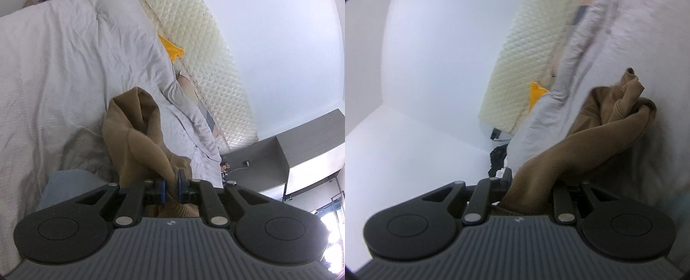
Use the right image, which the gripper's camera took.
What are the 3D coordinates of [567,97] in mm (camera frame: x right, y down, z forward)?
(253, -199, 833)

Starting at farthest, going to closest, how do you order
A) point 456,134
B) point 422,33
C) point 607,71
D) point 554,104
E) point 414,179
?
point 456,134
point 414,179
point 422,33
point 554,104
point 607,71

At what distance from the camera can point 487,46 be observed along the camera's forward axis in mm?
1154

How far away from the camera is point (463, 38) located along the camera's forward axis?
112.2 centimetres

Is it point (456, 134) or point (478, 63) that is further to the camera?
point (456, 134)

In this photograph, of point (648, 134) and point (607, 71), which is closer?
point (648, 134)

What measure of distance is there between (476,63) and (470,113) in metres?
0.52

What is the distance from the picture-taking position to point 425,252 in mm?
34

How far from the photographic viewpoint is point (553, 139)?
859 mm

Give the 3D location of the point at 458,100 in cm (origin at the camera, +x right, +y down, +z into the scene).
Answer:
(-61.5, -32.4, 148.2)

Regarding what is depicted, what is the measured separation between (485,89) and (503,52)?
40.5 cm

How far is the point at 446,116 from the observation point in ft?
5.26

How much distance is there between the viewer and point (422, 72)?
131.0cm

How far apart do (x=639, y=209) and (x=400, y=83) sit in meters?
1.99

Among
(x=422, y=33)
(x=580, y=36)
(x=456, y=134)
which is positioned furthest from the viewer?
(x=456, y=134)

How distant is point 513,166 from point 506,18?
114.4 cm

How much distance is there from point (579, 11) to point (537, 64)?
51.2 cm

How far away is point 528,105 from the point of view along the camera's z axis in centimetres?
131.8

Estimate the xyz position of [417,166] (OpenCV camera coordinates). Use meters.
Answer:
(-1.076, 0.339, 1.396)

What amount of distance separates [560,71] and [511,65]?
0.52 m

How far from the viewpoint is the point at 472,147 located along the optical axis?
5.998 feet

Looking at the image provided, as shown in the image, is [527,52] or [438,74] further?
[438,74]

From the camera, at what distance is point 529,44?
1.03m
